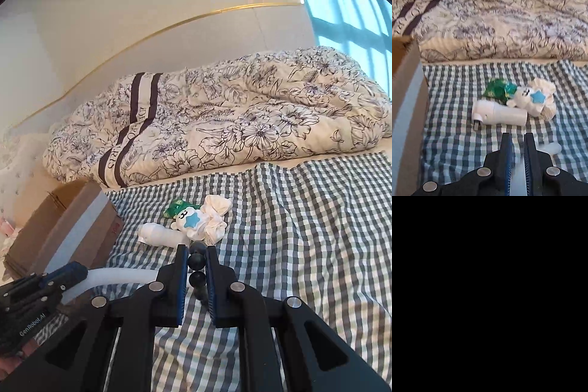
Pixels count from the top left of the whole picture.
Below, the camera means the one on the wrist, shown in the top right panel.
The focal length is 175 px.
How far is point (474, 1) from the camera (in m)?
0.633
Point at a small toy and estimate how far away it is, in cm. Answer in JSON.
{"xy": [528, 98], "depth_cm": 31.2}
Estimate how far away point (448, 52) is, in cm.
44.1
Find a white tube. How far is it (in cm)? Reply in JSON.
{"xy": [500, 116], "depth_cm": 30.0}
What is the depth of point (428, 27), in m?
0.457
